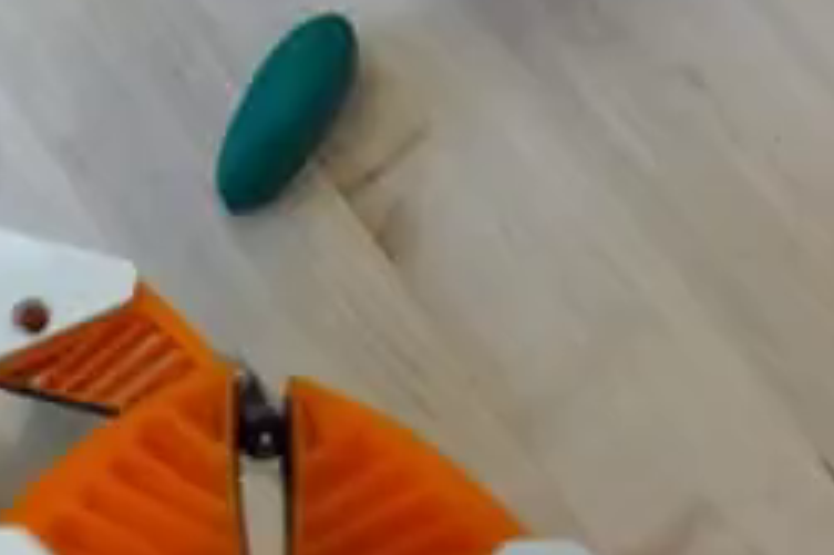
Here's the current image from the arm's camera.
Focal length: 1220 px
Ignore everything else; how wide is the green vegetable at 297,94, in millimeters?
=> About 35 mm across.
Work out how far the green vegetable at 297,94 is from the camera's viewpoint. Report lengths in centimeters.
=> About 49.3 cm from the camera.
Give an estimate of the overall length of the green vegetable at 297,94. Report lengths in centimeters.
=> I'd say 9.0 cm.
